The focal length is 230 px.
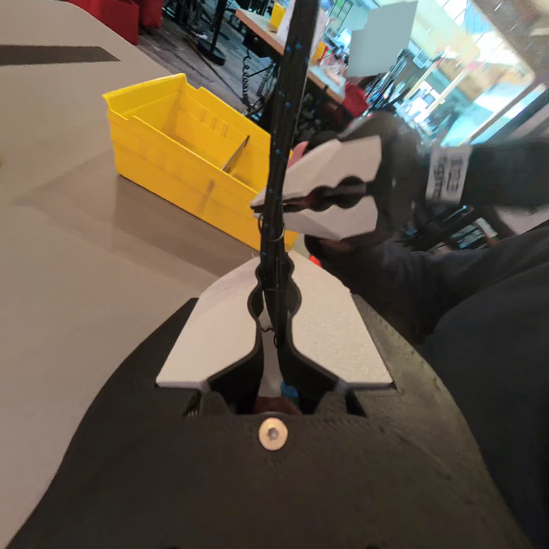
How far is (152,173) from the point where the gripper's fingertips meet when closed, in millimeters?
287

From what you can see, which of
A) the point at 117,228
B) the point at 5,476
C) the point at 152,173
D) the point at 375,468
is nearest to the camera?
the point at 375,468

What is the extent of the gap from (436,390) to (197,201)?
357mm

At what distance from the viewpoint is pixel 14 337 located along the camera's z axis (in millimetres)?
196

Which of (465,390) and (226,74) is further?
(226,74)

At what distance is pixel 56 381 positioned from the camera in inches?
7.64

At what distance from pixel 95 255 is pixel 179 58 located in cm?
329.0

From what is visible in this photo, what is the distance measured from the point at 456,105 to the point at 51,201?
21.494ft

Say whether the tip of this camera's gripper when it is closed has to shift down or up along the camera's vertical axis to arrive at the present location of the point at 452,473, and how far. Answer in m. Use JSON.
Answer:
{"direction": "down", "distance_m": 0.051}

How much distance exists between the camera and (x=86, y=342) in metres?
0.218

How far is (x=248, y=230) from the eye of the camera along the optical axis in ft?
1.207

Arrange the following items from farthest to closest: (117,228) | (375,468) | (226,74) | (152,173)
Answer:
1. (226,74)
2. (152,173)
3. (117,228)
4. (375,468)

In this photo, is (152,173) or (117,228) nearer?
(117,228)

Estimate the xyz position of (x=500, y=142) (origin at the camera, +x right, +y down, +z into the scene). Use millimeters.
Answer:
(139, -81, 142)

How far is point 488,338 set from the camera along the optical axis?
0.236m

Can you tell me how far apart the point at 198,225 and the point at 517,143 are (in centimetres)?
35.3

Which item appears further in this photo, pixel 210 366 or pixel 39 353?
pixel 39 353

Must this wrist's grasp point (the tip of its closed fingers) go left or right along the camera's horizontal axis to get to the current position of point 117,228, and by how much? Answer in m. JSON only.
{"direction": "left", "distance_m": 0.203}

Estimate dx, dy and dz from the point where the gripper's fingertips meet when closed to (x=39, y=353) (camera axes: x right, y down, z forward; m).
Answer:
(-0.203, 0.078, 0.055)

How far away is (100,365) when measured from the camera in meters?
0.214

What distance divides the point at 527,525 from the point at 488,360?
11.4 centimetres

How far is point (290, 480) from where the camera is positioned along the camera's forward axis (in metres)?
0.043

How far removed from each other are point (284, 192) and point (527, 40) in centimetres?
708.5

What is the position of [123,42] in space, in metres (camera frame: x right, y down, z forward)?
(-0.376, -0.578, 0.573)

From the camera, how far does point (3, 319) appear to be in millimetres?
199

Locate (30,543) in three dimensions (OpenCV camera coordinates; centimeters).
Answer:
(-4.1, 4.6, 3.9)

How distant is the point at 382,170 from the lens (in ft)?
0.552
